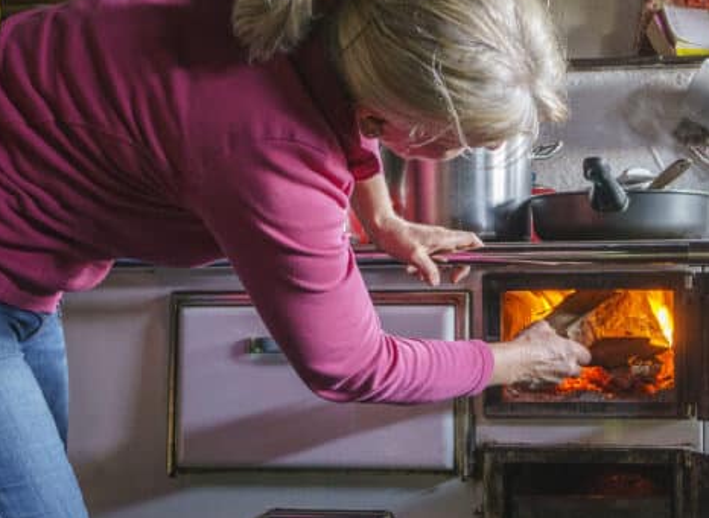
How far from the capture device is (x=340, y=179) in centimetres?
120

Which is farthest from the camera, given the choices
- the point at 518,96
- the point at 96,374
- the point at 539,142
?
the point at 539,142

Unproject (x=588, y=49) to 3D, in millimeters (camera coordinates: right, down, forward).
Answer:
(643, -577, 2869)

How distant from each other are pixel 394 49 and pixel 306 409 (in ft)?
3.12

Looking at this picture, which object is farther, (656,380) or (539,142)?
(539,142)

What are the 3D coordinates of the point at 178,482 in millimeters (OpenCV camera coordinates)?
(-314, 406, 1986)

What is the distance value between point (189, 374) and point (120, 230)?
74 centimetres

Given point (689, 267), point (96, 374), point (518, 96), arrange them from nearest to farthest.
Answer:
point (518, 96), point (689, 267), point (96, 374)

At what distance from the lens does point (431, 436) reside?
1843 mm

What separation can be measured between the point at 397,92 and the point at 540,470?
106cm

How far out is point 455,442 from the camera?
1.84m

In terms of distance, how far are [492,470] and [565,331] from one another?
302 mm

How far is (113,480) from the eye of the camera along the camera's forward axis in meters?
2.03

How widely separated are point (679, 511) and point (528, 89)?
0.92 meters

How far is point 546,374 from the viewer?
151 cm

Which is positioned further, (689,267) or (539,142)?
(539,142)

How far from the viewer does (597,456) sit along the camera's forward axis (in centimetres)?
177

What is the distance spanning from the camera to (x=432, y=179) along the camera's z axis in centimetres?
213

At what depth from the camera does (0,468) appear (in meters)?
1.18

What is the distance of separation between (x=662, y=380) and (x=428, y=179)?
2.04 feet

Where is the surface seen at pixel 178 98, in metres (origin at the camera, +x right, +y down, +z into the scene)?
(-0.18, -0.17, 1.15)

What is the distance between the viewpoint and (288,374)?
1908 millimetres

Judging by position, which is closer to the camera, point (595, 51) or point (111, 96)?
point (111, 96)
